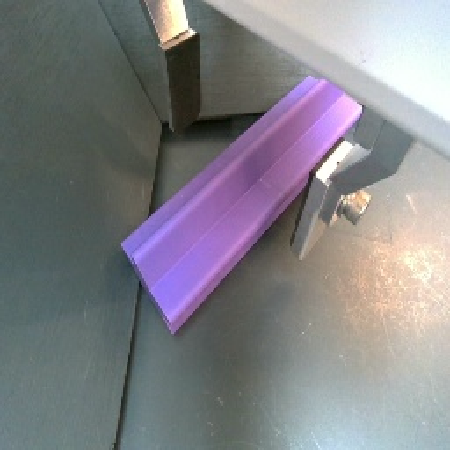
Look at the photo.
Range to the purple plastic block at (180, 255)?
Its depth is about 0.128 m.

